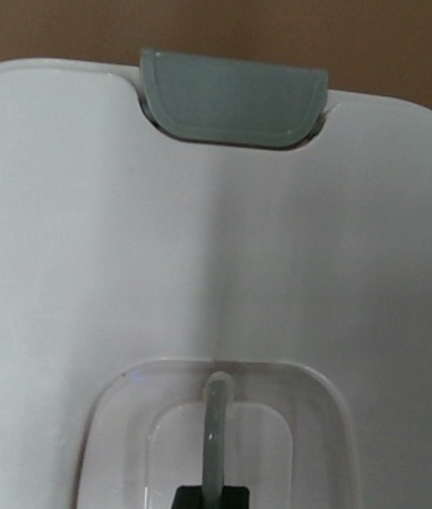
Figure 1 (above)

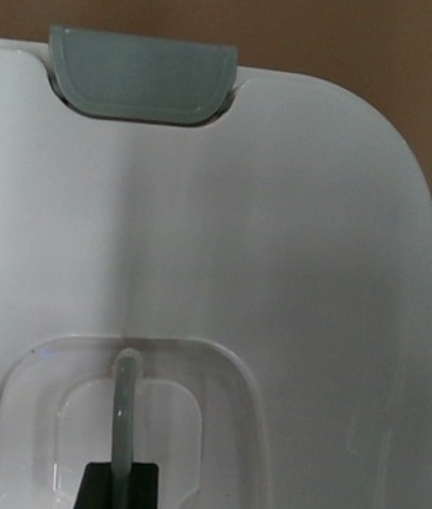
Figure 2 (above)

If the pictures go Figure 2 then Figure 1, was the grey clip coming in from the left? Yes
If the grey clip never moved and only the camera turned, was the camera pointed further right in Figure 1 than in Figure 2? No
